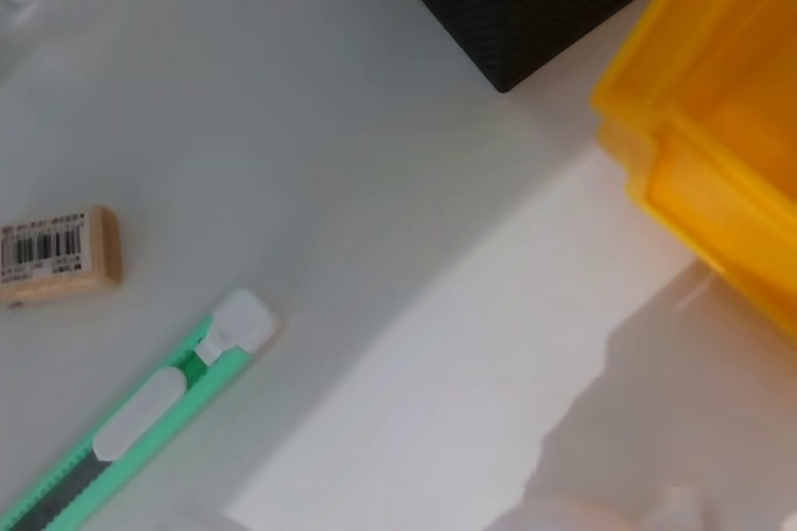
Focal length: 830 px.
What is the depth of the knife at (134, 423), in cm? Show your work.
Physical size ≈ 1.5 cm
Endpoints: (116, 405), (158, 448)
Apparent size = √((158 - 116)² + (448 - 405)²) = 60 px
Depth = focal length · physical size / apparent size = 830 · 1.5 / 60 = 20.8 cm
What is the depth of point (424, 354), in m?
0.215
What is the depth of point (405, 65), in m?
0.240
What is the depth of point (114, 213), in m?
0.237
